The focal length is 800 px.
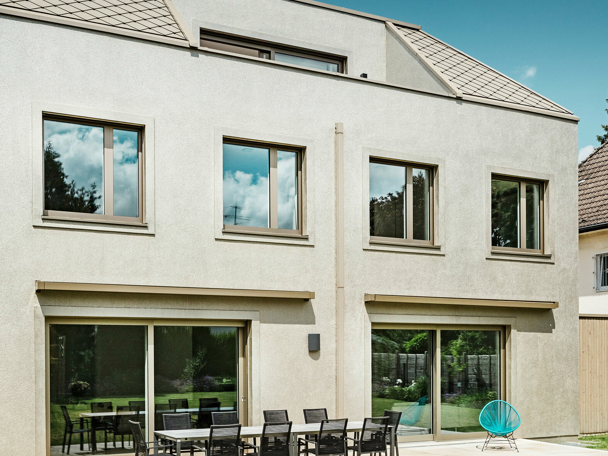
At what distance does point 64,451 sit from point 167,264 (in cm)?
310

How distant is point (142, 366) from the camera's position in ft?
40.2

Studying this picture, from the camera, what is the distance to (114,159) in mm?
12138

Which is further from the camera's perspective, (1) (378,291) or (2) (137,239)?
(1) (378,291)

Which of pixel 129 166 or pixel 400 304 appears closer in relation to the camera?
pixel 129 166

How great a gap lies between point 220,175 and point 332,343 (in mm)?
3499

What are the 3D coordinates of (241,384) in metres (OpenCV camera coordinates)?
(-1.03, 2.55, 13.18)

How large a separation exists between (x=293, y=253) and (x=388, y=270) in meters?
2.02

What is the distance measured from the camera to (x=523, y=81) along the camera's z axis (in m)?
17.8

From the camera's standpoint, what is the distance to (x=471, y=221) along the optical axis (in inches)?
614

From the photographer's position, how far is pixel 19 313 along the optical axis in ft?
36.7

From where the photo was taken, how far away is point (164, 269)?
40.4 feet

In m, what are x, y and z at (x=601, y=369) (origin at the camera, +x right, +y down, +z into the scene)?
(6.36, 3.01, 17.57)

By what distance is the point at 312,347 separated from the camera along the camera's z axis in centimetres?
1356

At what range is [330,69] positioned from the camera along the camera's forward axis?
16.9 meters

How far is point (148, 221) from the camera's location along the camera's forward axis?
1217 cm

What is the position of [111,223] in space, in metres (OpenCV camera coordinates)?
(-2.90, -0.07, 11.94)

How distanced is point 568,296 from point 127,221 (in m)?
9.59

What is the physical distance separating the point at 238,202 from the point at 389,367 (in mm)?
4231

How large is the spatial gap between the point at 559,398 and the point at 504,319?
2166 millimetres

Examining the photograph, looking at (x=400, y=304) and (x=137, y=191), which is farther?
(x=400, y=304)
